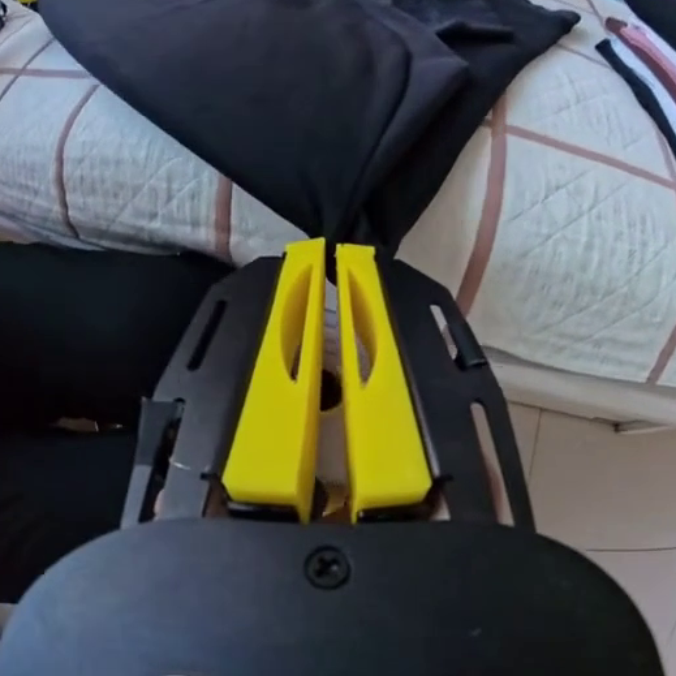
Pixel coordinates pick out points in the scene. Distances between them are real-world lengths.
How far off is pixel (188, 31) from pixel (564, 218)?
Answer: It comes to 34.2 centimetres.
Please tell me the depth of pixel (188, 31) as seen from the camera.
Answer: Around 22.9 centimetres.
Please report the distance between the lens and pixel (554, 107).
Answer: Maybe 23.3 centimetres.
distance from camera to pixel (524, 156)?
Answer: Its depth is about 21.7 centimetres.
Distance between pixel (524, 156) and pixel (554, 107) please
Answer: Around 8.2 centimetres, point to point.
